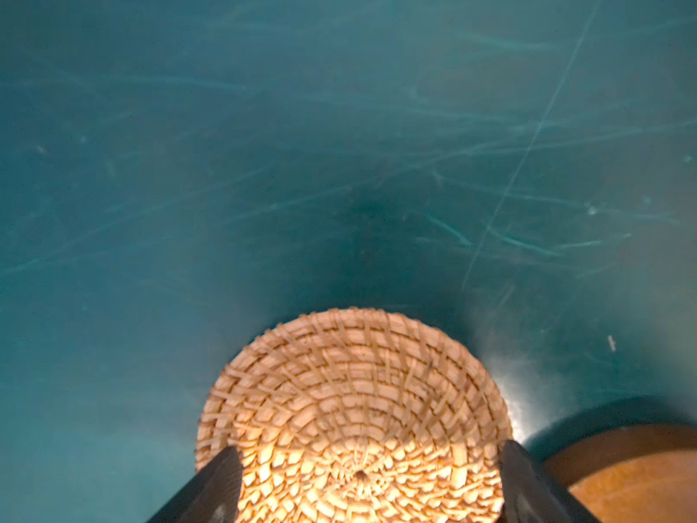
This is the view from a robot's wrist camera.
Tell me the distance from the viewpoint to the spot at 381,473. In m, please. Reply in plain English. The distance between the lens and the spot at 381,473 is 0.088 meters.
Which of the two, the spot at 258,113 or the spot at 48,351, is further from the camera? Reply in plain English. Of the pair the spot at 258,113 and the spot at 48,351, the one farther out is the spot at 48,351.
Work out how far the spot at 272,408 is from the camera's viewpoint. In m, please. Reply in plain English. In camera coordinates, the spot at 272,408 has a depth of 0.088 meters.
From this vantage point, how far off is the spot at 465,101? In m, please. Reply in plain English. The spot at 465,101 sits 0.074 meters from the camera.
